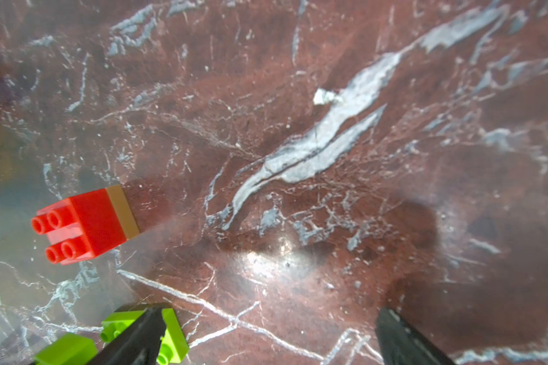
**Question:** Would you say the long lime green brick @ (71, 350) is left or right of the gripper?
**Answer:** left

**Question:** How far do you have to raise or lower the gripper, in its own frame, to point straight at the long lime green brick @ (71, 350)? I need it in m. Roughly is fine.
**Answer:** 0.05 down

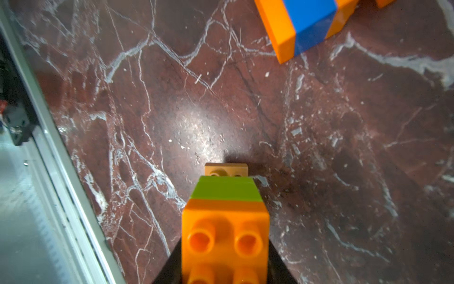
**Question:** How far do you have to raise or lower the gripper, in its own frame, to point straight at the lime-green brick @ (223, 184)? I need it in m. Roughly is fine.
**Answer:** 0.03 up

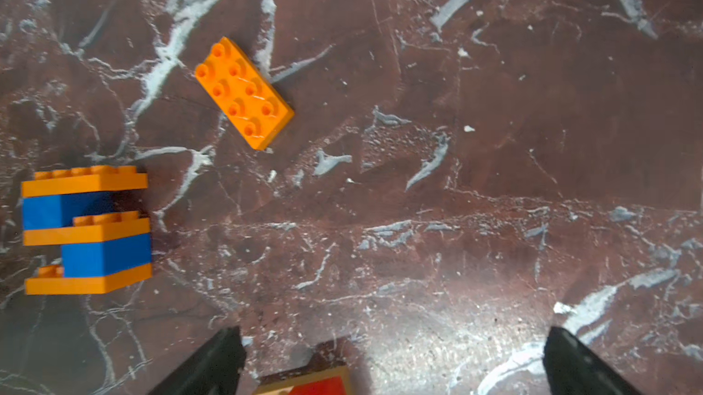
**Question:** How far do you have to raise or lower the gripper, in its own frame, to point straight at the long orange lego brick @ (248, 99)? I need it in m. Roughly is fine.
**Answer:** 0.04 up

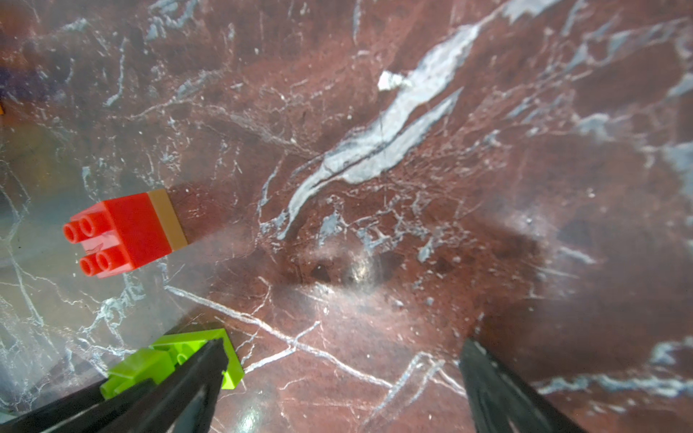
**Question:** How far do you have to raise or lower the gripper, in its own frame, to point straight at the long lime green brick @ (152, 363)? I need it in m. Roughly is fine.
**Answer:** 0.05 down

